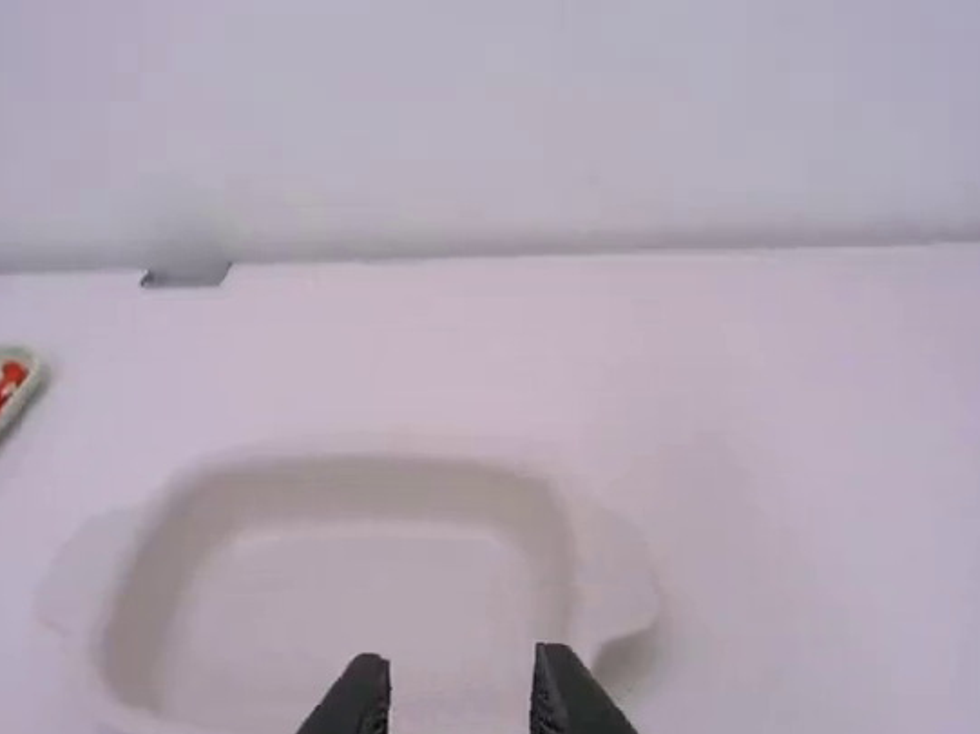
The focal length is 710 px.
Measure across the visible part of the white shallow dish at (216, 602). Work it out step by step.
Physical span ≈ 23.8 cm
Opposite edges: (40, 604), (654, 604)
Span in pixels = 654 - 40 = 614 px
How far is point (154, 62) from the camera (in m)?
0.48
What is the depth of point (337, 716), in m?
0.07
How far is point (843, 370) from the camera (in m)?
0.42
